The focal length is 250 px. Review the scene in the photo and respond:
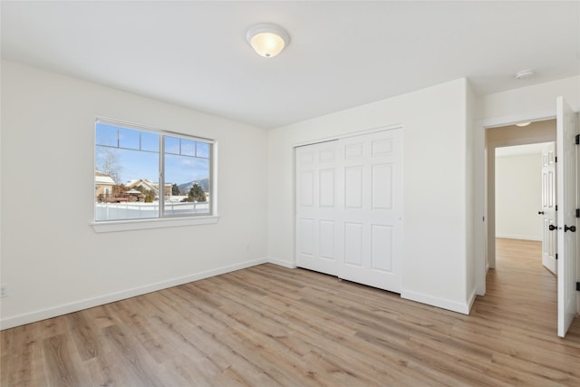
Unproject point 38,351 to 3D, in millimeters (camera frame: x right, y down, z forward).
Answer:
(-2067, 1296, 2078)

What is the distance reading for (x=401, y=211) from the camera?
10.8ft

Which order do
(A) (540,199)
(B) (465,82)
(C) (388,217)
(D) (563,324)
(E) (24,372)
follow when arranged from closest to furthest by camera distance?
1. (E) (24,372)
2. (D) (563,324)
3. (B) (465,82)
4. (C) (388,217)
5. (A) (540,199)

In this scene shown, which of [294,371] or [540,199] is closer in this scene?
[294,371]

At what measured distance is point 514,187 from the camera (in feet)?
24.4

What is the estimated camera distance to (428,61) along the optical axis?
2.43 meters

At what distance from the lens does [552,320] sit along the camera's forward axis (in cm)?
255

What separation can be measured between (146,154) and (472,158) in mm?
4247

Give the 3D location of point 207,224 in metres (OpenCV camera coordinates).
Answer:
(-1.31, 0.49, 4.03)

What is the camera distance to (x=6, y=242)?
7.93 feet

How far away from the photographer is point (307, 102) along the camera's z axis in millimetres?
3535

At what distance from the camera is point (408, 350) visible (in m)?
2.08

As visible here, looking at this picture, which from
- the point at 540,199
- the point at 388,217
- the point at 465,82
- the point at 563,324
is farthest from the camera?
the point at 540,199

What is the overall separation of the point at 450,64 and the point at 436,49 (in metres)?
0.39

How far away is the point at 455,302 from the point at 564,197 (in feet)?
4.68

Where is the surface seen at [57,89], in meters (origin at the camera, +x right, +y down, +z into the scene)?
(-2.49, -1.12, 2.71)

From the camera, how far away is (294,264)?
455cm

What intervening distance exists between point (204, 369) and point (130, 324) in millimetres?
1166

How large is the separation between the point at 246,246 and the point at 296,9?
369 cm

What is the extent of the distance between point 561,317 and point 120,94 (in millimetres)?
5145

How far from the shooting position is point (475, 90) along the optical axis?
305cm

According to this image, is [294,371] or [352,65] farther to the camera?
[352,65]
